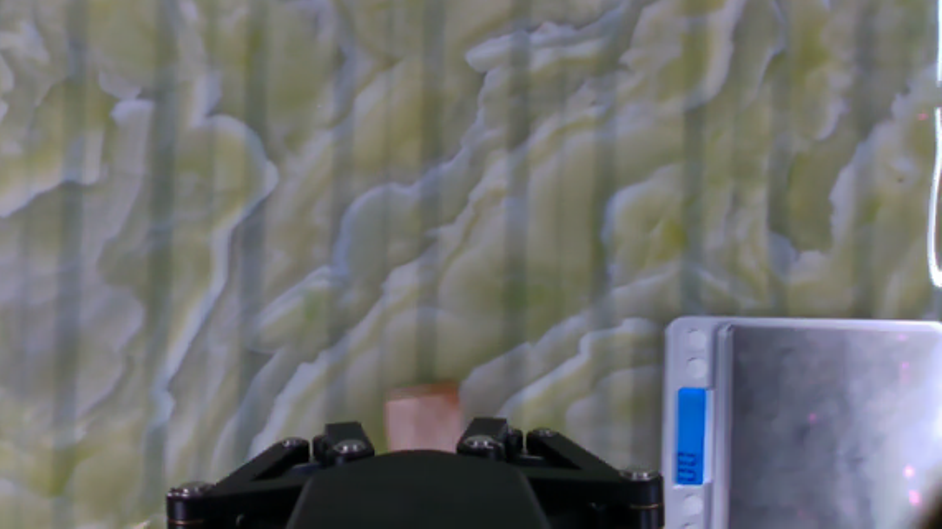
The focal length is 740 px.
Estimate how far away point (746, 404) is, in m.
0.328
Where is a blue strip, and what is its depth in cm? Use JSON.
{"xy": [690, 396], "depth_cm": 33.0}
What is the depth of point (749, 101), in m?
0.343
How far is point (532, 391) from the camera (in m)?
0.340
